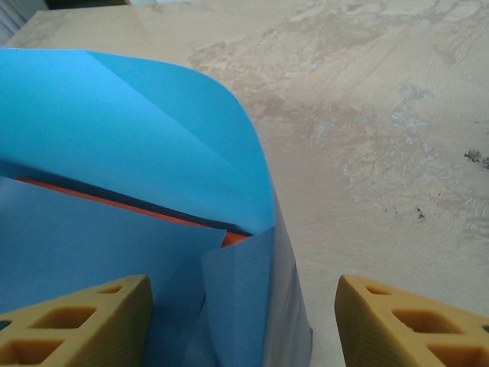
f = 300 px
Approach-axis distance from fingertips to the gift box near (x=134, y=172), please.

Something like 0.017 m.

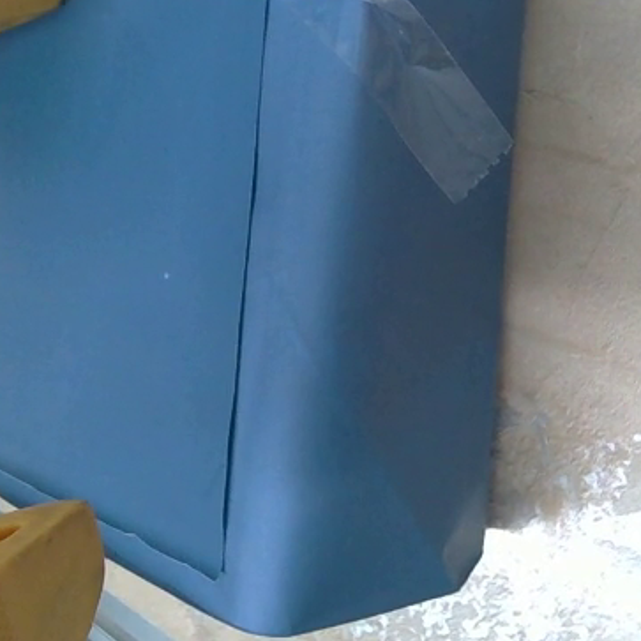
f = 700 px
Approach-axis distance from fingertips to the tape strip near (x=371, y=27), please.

Something like 0.069 m.

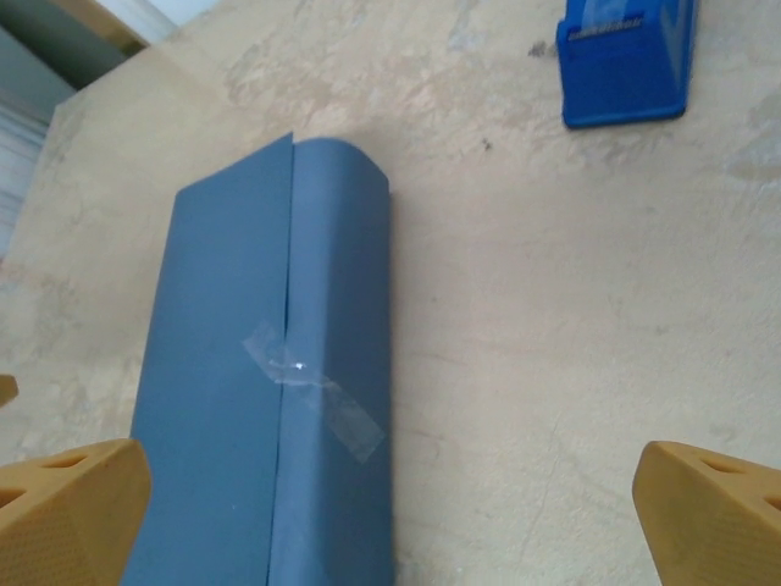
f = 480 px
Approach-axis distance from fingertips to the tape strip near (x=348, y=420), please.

Something like 0.112 m.

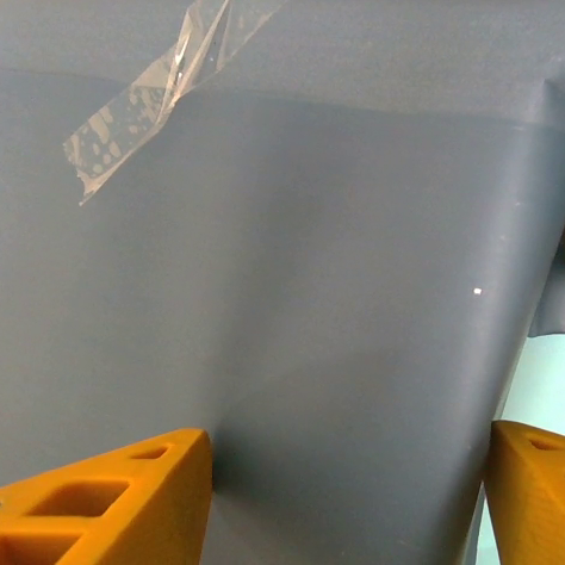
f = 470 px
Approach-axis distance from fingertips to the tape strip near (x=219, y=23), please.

Something like 0.034 m.

